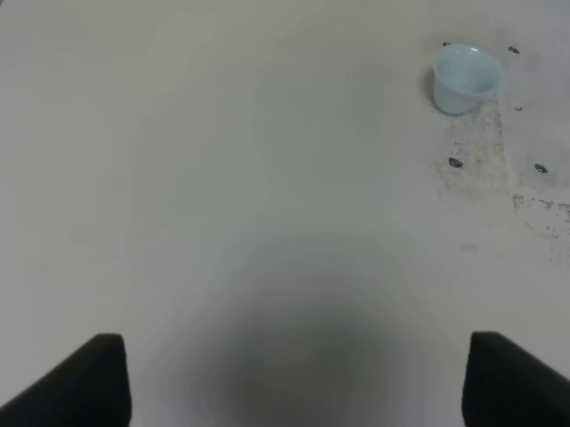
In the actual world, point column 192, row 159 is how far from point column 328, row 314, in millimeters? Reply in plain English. The 3D distance between point column 192, row 159 and point column 328, row 314 comes to 164 millimeters.
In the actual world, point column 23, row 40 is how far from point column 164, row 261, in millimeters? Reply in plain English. The 3D distance between point column 23, row 40 and point column 164, row 261 comes to 261 millimeters.
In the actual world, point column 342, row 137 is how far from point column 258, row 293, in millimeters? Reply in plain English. The 3D distance between point column 342, row 137 and point column 258, row 293 comes to 161 millimeters.
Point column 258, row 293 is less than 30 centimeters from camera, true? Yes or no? No.
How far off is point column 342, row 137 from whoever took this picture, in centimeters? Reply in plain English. Point column 342, row 137 sits 45.8 centimeters from the camera.
